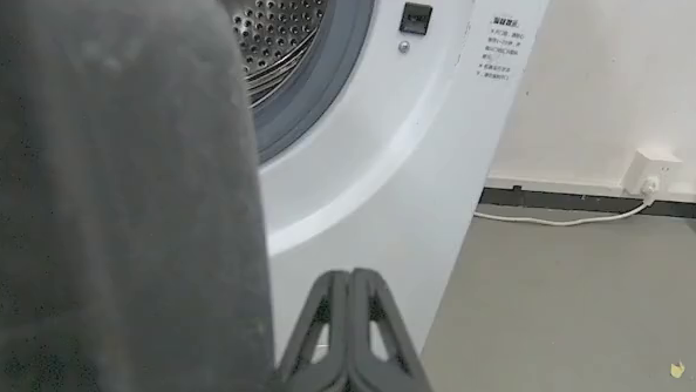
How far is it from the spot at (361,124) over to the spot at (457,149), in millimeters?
84 millimeters
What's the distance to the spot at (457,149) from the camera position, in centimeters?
49.2 centimeters
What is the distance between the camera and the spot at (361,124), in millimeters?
488 millimeters
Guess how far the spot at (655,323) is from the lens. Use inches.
38.1 inches
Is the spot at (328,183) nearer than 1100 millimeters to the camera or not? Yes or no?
Yes
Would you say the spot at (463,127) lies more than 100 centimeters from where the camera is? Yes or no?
No
